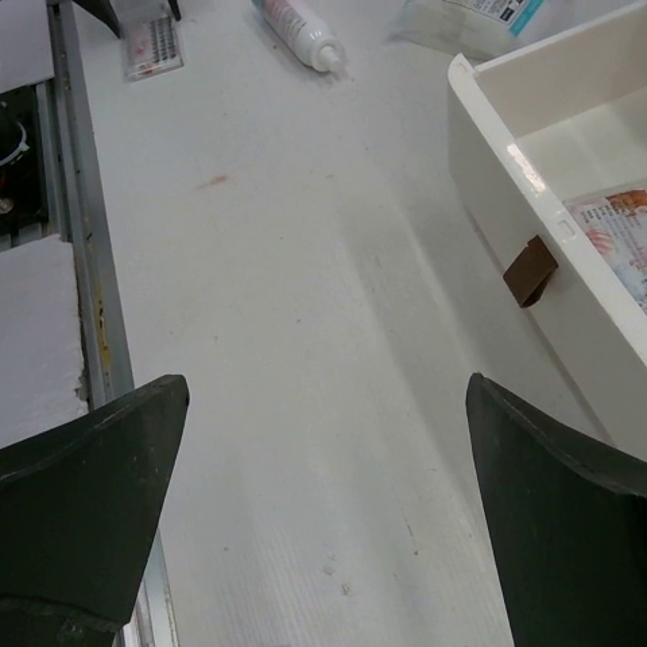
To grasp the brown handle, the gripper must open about 2.1 centimetres.
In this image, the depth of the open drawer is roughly 34.8 centimetres.
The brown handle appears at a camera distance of 26.5 centimetres.
